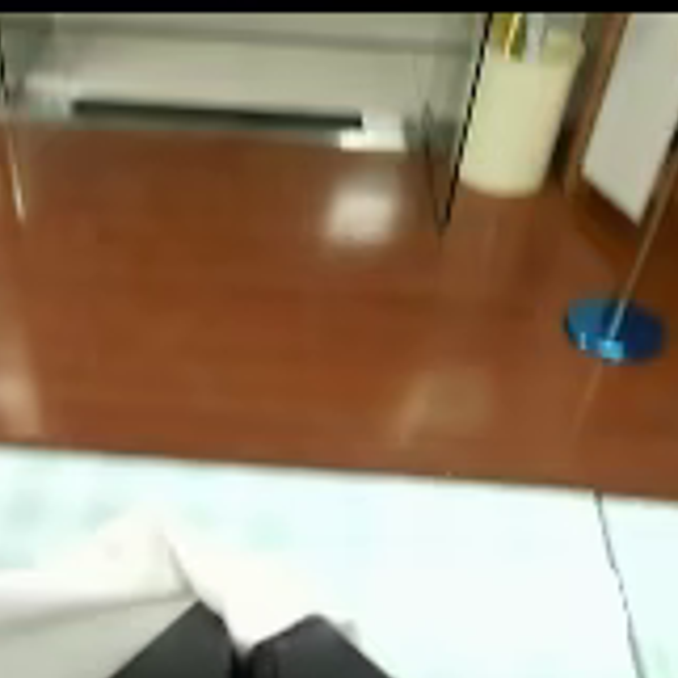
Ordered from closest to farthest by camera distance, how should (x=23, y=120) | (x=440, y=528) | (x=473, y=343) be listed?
(x=440, y=528)
(x=473, y=343)
(x=23, y=120)

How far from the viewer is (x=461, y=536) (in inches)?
34.31

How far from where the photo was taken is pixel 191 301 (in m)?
1.121

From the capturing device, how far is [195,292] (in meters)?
1.137

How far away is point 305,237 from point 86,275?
0.288 m

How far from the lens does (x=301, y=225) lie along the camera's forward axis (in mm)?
1279

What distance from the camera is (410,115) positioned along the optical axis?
1.532m

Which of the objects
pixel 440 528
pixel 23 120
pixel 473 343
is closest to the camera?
pixel 440 528

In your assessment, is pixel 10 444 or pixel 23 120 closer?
pixel 10 444

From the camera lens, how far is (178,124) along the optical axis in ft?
4.793

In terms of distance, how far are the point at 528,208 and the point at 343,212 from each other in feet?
0.835

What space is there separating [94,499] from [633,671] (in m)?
0.480

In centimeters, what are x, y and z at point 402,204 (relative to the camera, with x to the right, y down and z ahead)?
(8.4, -18.2, 134.9)

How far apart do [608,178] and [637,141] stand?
0.083 m

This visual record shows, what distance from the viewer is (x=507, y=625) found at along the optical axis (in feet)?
2.642

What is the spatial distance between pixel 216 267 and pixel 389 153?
392 millimetres

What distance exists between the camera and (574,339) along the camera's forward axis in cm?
114.2

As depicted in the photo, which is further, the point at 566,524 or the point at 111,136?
the point at 111,136

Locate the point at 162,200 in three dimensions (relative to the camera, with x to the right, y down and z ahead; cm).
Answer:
(-23.7, -18.6, 129.5)

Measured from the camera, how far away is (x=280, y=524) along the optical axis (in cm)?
85.9

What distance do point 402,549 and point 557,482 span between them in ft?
0.643

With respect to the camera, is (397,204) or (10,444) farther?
(397,204)

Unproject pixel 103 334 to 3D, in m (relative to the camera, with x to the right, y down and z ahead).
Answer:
(-0.260, -0.006, 1.051)
